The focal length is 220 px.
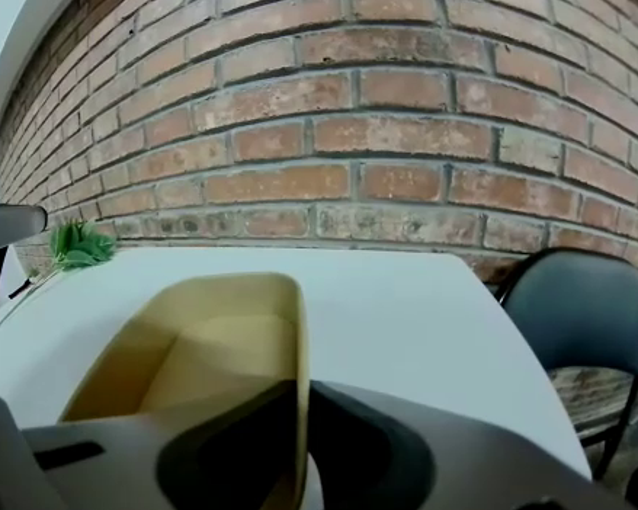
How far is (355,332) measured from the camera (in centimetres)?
17.6

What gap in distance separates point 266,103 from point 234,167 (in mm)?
101

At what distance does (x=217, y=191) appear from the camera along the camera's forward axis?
32.3cm

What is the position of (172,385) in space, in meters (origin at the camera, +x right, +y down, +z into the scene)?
(-0.106, 0.094, 0.123)

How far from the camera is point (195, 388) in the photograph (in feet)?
0.407

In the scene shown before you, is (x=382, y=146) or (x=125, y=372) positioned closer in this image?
(x=125, y=372)

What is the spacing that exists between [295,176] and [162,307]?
23.1 cm

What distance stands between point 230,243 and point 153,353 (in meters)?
0.249

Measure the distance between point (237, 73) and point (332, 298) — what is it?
322mm

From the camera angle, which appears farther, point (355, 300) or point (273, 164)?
point (273, 164)

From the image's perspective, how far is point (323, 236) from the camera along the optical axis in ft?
1.062

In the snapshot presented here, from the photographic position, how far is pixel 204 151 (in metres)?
0.299

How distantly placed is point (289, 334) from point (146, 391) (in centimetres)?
12.0

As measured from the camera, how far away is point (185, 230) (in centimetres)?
36.5

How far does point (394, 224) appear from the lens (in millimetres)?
297

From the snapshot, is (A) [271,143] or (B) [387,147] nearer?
(B) [387,147]

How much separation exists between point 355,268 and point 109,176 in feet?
1.752

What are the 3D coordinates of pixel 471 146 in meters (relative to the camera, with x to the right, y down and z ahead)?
(0.193, -0.140, 0.237)

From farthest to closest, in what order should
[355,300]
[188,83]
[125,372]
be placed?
[188,83] → [355,300] → [125,372]

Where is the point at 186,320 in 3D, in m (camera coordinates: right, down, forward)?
(-0.110, 0.053, 0.158)

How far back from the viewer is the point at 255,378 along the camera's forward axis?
131 mm

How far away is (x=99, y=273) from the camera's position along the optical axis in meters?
0.294

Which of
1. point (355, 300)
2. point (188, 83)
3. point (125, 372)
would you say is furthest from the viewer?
point (188, 83)
